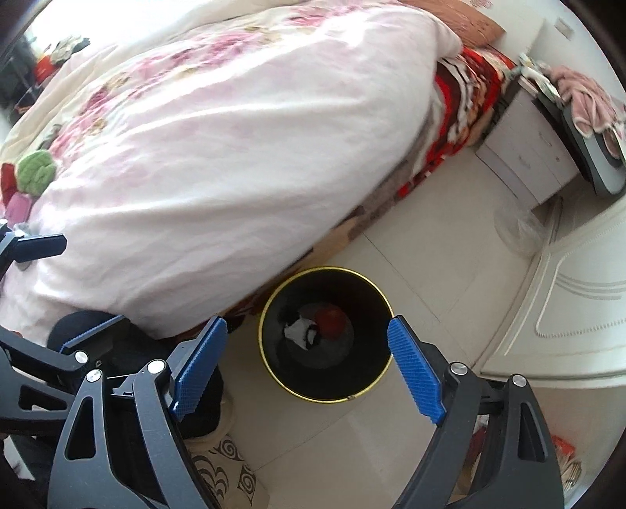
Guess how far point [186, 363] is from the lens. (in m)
0.074
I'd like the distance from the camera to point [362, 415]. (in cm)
54.8
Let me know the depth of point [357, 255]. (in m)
0.691
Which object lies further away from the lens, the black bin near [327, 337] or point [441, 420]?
black bin near [327, 337]
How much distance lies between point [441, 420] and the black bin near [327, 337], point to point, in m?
0.567
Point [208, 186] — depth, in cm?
20.0
